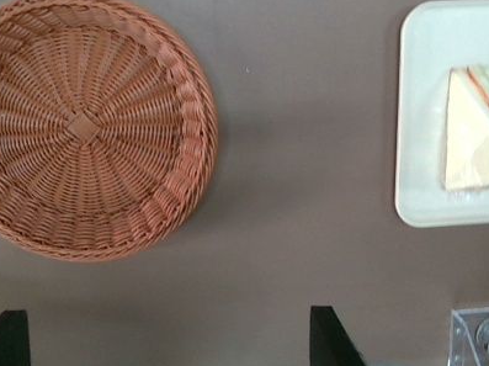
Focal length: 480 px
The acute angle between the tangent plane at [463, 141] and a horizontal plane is 6°.
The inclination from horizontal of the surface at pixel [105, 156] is 2°.
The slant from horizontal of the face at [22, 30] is 60°.
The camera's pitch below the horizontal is 71°.
